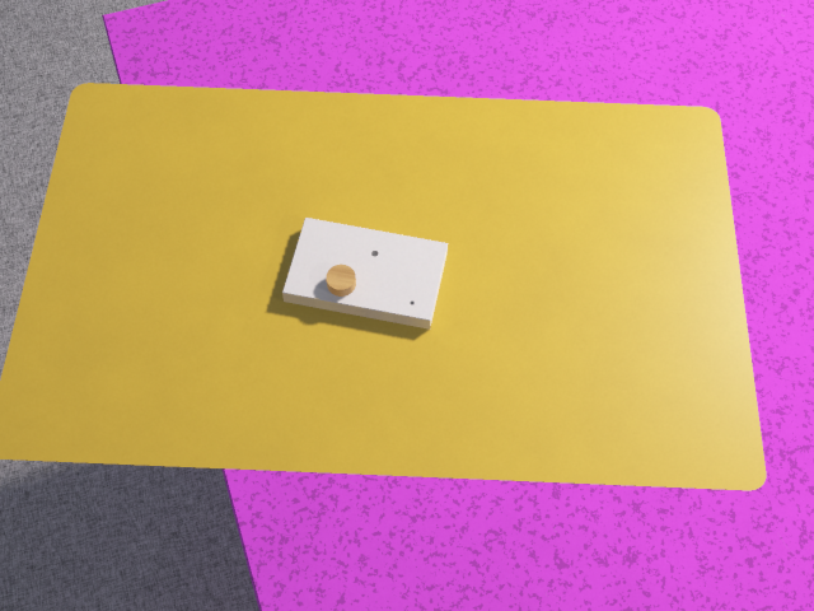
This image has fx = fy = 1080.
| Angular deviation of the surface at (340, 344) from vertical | 90 degrees |
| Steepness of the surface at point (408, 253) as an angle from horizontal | 0 degrees |
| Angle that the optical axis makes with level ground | 61 degrees |
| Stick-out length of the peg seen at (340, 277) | 0.5 in |
